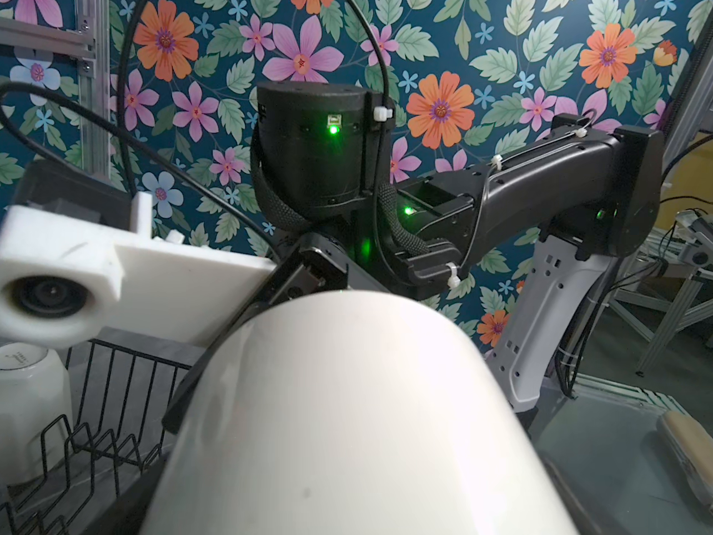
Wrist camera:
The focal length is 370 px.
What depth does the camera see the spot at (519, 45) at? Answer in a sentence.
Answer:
Along the camera's viewing axis, the spot at (519, 45) is 614 millimeters out.
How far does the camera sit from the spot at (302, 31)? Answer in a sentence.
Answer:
From the look of it, the spot at (302, 31) is 632 millimeters from the camera.
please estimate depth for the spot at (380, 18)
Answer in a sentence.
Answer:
The distance from the camera to the spot at (380, 18) is 616 millimeters.
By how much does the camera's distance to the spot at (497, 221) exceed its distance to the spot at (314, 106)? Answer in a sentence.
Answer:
Behind the spot at (314, 106), at a greater camera distance, sits the spot at (497, 221), by 99 millimeters.
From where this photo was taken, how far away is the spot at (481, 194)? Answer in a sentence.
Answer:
The range from the camera to the spot at (481, 194) is 262 millimeters.
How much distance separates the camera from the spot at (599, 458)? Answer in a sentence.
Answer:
The depth of the spot at (599, 458) is 628 millimeters.
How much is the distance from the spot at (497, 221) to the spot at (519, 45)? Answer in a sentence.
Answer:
The distance from the spot at (497, 221) to the spot at (519, 45) is 486 millimeters.
